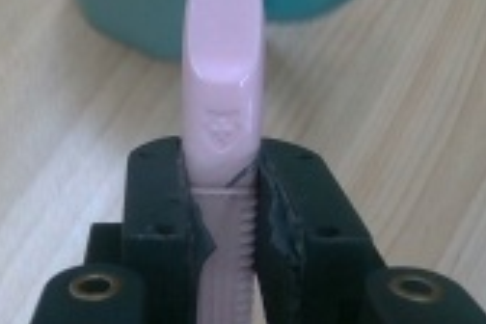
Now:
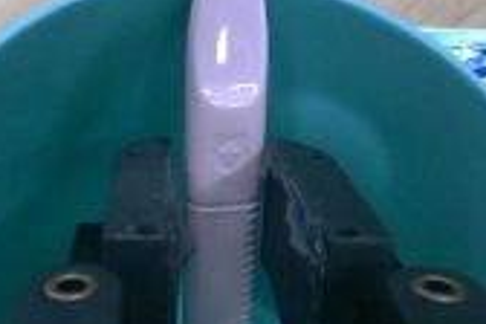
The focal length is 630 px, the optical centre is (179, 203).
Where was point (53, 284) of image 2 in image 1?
on the gripper
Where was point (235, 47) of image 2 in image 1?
moved
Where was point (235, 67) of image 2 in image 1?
moved
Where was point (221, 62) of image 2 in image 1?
moved
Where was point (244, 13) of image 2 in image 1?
moved
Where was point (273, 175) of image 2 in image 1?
on the gripper
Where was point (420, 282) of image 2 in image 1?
on the gripper
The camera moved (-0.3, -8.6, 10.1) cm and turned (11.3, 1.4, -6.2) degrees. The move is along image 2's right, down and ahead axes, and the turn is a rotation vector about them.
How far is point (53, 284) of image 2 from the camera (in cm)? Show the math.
Match in image 1: it moves with the camera, so can't triangulate
Estimated depth ≈ 7.3 cm
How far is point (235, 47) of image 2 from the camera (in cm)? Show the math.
Match in image 1: it moved, so can't triangulate
Estimated depth ≈ 8.6 cm
